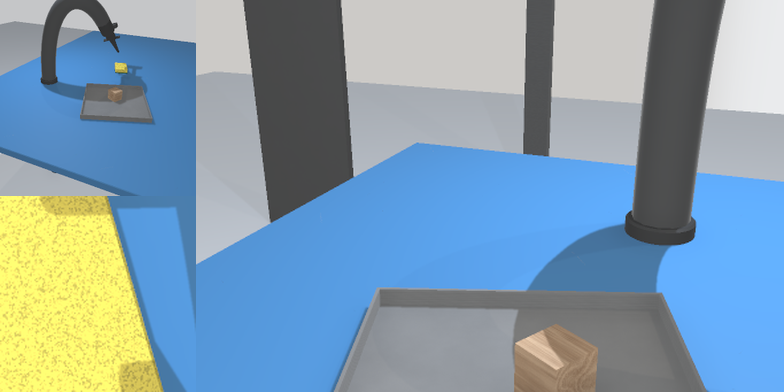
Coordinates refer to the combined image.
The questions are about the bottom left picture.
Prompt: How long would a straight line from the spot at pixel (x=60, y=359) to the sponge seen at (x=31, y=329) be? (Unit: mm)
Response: 14 millimetres

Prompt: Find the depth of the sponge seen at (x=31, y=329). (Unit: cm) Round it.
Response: 23 centimetres

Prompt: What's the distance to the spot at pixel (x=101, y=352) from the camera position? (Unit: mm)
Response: 234 millimetres

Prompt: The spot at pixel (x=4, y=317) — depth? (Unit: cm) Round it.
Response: 22 centimetres

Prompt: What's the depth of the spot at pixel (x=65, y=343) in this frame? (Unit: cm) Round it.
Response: 23 centimetres

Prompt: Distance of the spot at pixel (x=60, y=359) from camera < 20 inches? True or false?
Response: true

